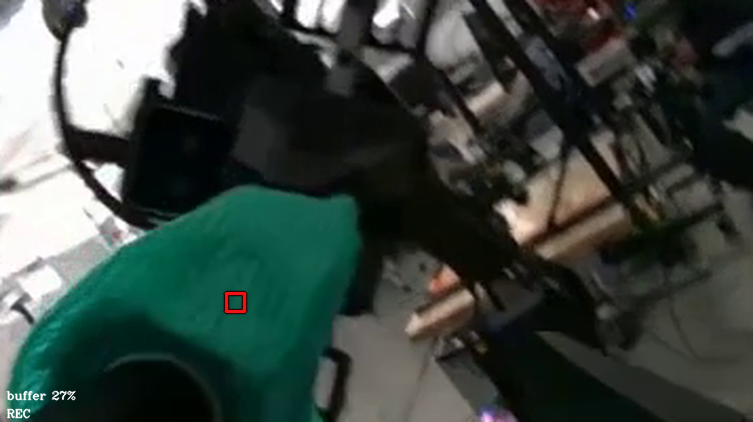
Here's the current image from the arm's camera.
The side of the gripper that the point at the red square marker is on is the left.
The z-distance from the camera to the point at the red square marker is 0.10 meters.
